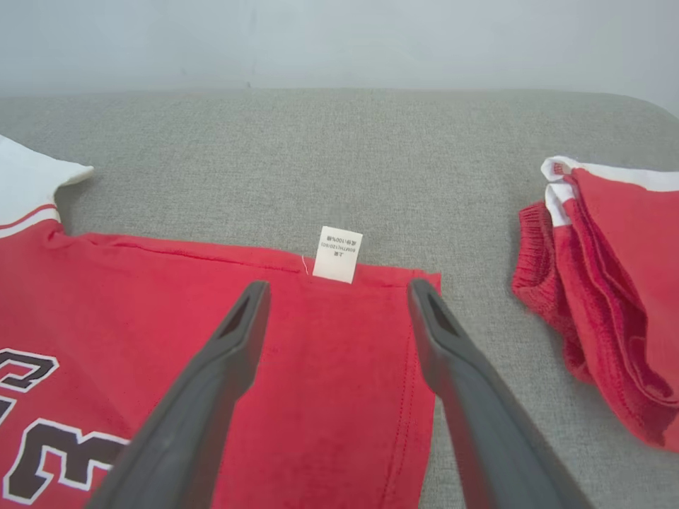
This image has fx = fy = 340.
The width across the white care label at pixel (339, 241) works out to 1.0 inches.
